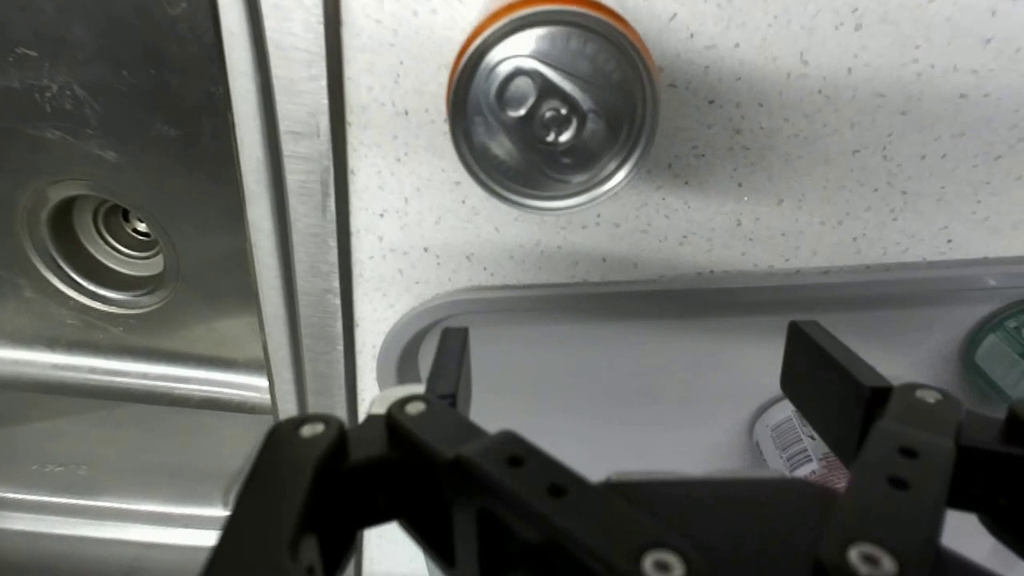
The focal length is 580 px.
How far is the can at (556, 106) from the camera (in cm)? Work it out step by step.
True span ~ 5.4 cm
Opposite edges: (447, 106), (658, 106)
Apparent span = 658 - 447 = 211 px
Distance = focal length * true span / apparent span = 580 * 5.4 / 211 = 14.8 cm
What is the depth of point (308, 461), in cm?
9.7
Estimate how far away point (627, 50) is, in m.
0.142
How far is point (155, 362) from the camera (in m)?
0.482
